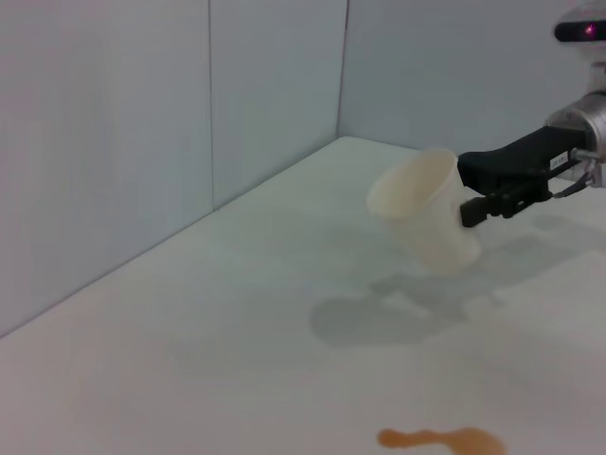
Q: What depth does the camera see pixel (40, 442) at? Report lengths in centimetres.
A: 38.8 cm
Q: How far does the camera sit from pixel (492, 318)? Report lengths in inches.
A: 21.6 in
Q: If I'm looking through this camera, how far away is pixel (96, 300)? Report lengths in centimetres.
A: 53.4 cm
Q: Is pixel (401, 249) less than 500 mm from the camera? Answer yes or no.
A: no
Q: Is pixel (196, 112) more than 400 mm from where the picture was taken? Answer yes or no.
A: yes
